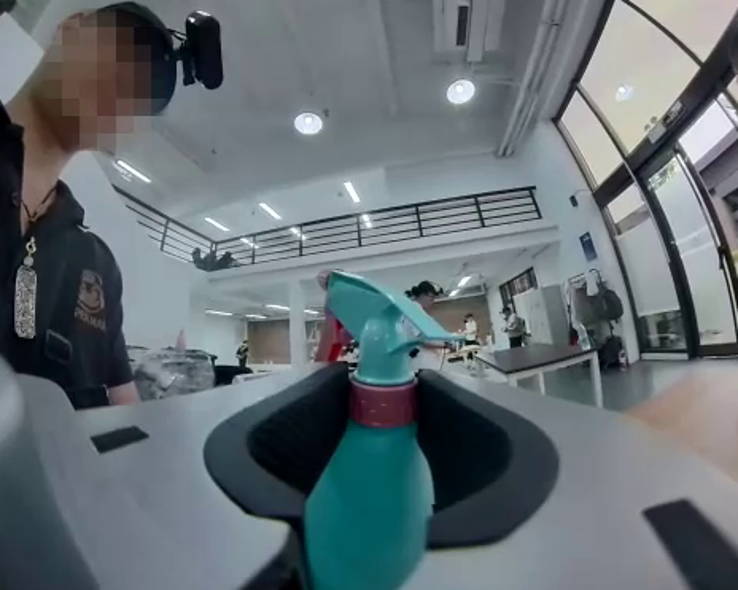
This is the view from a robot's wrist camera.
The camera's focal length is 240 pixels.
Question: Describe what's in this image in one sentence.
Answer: A wrist-camera view of a teal spray bottle between black gripper jaws over a light grey surface, with a person in a dark shirt and cap at left and a bright two-level workspace with large windows behind.

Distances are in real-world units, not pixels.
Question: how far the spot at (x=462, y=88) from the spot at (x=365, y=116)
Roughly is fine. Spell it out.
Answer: Six feet.

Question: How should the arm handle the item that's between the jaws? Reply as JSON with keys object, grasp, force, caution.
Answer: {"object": "spray bottle", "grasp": "around the neck or upper body, below the spray head", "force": "moderate, firm enough not to slip without crushing the bottle", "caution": "keep it upright and avoid pressing the trigger"}

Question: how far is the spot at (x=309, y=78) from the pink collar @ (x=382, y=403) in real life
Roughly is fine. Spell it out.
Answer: Fourteen feet.

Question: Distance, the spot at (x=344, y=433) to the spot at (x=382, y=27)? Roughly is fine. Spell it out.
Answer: Thirteen feet.

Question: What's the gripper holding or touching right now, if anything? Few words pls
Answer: a teal spray bottle

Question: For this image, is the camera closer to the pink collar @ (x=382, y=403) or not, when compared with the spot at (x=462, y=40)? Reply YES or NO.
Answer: YES.

